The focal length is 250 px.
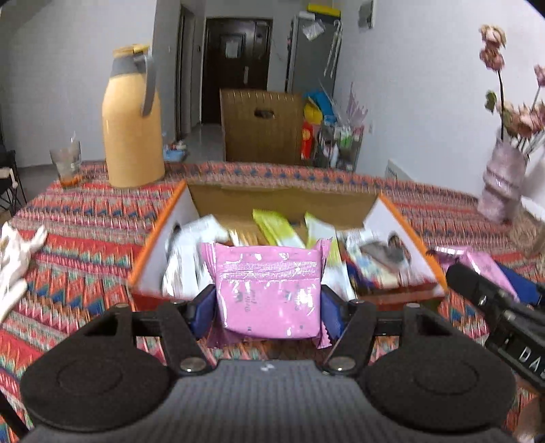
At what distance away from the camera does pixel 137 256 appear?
0.324 m

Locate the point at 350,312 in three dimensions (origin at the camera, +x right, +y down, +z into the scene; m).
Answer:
(0.036, 0.038, 0.104)

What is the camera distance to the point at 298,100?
1.078 metres

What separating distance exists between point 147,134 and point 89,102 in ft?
8.816

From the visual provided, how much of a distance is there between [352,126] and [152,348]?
2315 mm

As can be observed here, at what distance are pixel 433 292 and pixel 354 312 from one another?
18.2 cm

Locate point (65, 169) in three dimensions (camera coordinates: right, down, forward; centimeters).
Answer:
(-47.8, -13.7, 44.8)

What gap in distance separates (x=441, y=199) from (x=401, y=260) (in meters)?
0.495

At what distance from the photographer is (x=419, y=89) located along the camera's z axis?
1.068 meters

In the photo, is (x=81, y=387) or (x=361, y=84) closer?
(x=81, y=387)

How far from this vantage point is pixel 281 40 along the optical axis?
3.587 m

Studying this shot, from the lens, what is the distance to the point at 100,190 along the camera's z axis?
0.483 metres

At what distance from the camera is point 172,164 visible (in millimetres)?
615

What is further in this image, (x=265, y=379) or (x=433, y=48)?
(x=433, y=48)

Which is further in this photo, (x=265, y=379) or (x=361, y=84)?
(x=361, y=84)

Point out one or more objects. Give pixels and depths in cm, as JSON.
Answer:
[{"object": "pink packet", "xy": [269, 292], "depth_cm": 13.7}, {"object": "orange box", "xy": [153, 238], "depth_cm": 25.1}]

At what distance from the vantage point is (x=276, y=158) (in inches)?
45.55

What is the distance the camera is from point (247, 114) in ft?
3.406
